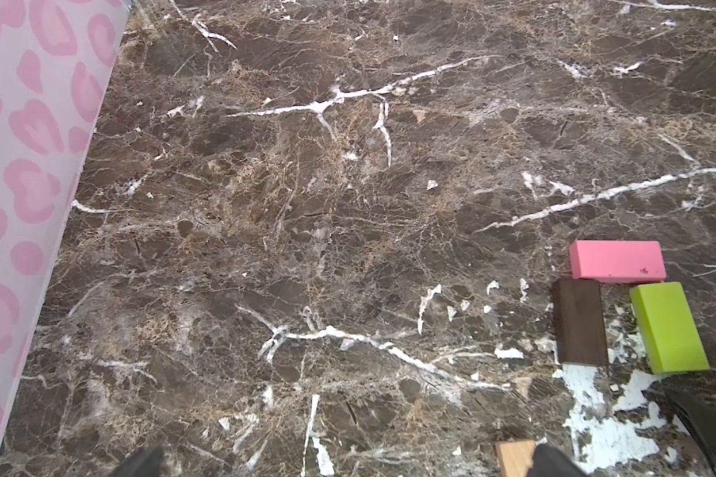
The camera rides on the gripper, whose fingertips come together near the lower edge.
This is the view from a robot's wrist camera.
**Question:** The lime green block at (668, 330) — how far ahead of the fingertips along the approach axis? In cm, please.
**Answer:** 16.2 cm

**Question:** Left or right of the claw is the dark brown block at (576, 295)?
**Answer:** Right

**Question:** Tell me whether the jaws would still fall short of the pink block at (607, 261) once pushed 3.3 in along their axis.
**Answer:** Yes

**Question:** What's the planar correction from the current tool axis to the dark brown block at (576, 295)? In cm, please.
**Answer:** 17.8 cm right / 7.4 cm down

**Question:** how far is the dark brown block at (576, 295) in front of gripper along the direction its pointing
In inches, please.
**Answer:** 7.3 in

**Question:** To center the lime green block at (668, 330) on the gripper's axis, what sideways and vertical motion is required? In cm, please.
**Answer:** 23.5 cm right / 8.7 cm down

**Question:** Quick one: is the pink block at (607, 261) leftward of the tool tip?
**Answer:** No

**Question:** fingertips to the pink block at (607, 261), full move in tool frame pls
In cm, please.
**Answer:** 20.5 cm right / 5.6 cm down / 20.2 cm forward

